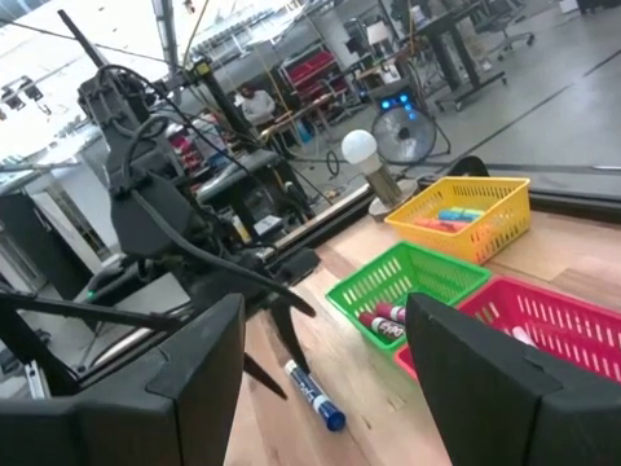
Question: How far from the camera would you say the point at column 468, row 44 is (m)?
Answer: 4.127 m

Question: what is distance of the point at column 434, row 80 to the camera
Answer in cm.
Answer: 411.5 cm

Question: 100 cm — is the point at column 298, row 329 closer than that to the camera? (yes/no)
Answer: yes

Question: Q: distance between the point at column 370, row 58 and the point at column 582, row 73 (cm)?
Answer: 173.9 cm

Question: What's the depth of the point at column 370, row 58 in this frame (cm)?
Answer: 399.5 cm

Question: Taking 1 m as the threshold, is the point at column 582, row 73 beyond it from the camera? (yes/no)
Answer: yes

